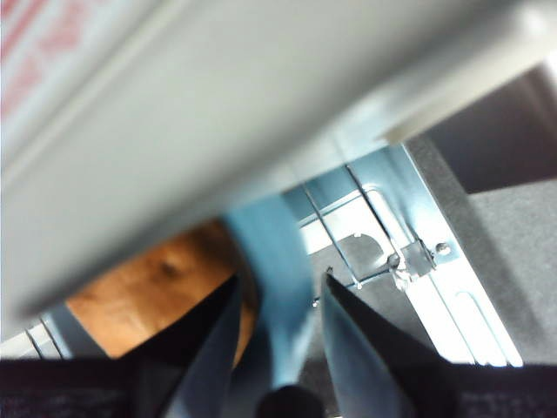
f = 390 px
Relative to the jaws, the side-to-side position of the smooth orange-brown oval potato is 4.6 centimeters left.
From the look of it, the smooth orange-brown oval potato is 12.1 centimeters from the camera.
